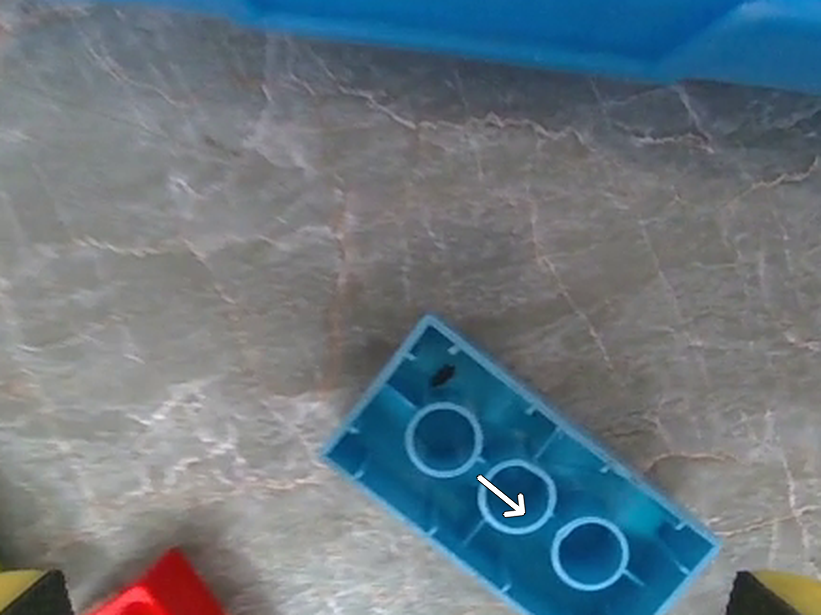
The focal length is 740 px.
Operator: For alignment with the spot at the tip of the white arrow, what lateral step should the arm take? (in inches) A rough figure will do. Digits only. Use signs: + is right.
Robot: 1
